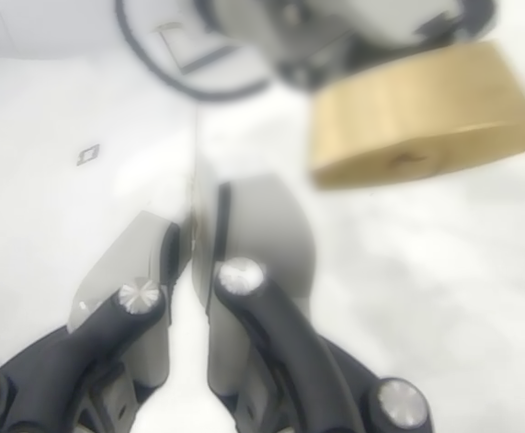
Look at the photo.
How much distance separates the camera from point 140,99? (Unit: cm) 272.1 centimetres
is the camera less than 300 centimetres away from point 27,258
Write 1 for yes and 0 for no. 1
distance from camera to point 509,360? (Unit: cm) 25.0 centimetres
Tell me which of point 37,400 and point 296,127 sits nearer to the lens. point 37,400
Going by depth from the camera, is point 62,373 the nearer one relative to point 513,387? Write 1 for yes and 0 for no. 1
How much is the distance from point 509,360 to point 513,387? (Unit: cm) 1.4 centimetres
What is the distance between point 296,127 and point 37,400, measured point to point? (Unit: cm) 41.0 centimetres
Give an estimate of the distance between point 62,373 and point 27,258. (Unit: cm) 218.9 centimetres
